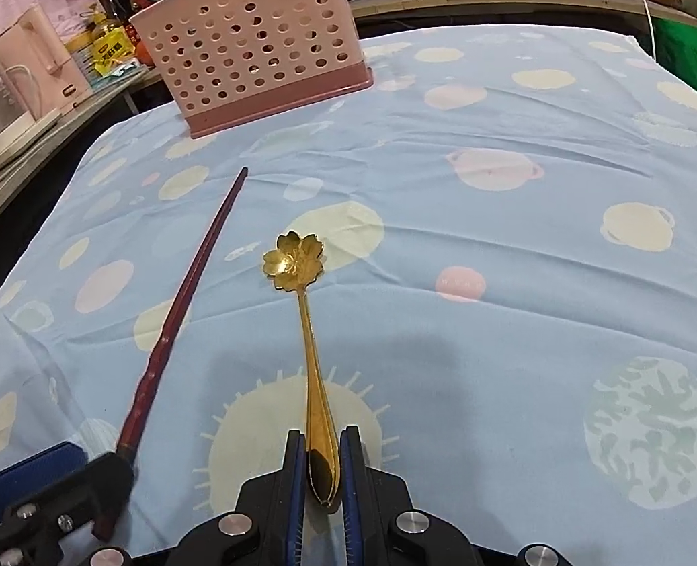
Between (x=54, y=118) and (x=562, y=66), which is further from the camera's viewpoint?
(x=54, y=118)

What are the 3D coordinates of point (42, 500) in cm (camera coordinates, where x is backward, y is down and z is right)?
(-8.8, 6.3, -9.3)

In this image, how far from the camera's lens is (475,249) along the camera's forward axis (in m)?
0.167

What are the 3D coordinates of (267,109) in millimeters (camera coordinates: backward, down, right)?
(-355, -160, -71)

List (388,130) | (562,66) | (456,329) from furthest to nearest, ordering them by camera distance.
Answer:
(562,66)
(388,130)
(456,329)

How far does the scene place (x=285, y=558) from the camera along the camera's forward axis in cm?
6.5

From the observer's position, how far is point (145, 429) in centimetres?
14.5

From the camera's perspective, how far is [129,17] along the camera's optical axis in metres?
0.874

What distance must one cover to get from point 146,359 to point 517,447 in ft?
0.521

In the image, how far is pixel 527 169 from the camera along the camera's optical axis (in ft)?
0.651

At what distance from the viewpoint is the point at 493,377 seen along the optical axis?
126 millimetres

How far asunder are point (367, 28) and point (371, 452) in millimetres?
737

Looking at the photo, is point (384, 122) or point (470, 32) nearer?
point (384, 122)

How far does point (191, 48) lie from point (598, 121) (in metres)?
0.325

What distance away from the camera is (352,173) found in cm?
23.4

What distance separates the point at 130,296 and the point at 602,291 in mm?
232

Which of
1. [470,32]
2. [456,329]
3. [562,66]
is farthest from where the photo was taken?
[470,32]

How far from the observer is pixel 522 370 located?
0.125 m

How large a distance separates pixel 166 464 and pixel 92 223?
27.0 centimetres

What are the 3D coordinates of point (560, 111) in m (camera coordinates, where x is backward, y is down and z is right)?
(-0.236, -0.118, 0.140)

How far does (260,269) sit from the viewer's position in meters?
0.194

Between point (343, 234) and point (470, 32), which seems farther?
point (470, 32)

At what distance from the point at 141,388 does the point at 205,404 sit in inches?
1.41
